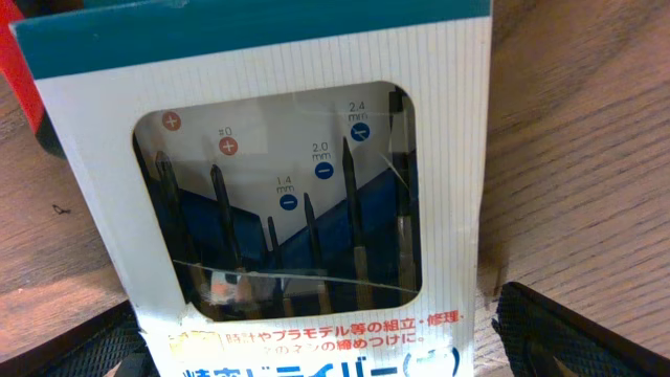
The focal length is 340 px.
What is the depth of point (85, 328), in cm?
6.6
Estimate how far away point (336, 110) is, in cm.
7.0
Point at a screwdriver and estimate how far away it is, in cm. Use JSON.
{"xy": [363, 292], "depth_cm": 7.2}
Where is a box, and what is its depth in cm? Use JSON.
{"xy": [270, 120], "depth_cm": 7.0}
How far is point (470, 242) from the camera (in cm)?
6.6
